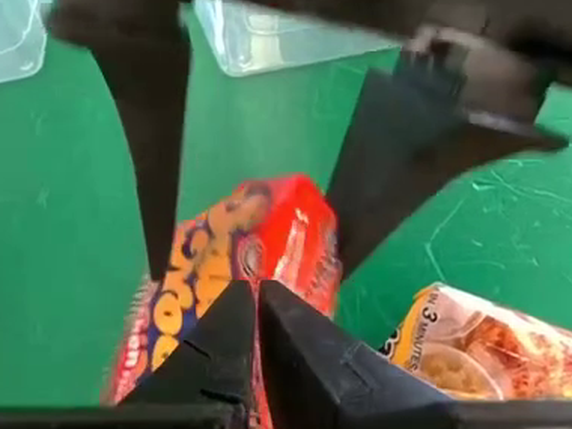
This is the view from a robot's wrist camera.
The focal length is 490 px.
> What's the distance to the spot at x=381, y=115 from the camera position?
146mm.
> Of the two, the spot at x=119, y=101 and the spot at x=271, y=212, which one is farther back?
The spot at x=271, y=212.
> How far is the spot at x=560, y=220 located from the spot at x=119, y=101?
191mm.
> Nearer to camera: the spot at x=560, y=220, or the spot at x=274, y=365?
The spot at x=274, y=365.
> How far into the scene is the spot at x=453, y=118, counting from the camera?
116mm.
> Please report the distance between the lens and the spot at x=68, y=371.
207mm.
